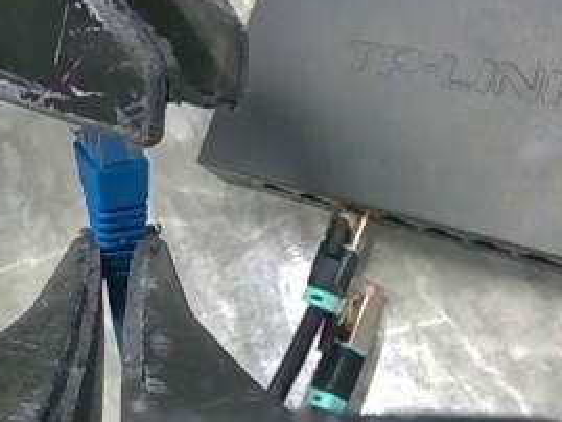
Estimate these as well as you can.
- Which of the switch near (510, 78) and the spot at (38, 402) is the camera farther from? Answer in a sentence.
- Given the switch near (510, 78) and the spot at (38, 402), the farther one from the lens is the switch near (510, 78).
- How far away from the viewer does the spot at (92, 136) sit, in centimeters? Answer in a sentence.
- Seen from the camera, the spot at (92, 136) lies at a depth of 13.0 cm.
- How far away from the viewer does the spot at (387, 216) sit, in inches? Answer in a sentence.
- The distance between the lens and the spot at (387, 216) is 10.8 in.
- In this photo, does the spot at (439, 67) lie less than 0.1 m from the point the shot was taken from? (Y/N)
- N
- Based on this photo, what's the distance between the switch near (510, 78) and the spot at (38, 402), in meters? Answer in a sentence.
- A straight line from the switch near (510, 78) to the spot at (38, 402) would be 0.215 m long.
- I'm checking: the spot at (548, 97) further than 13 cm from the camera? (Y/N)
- Y
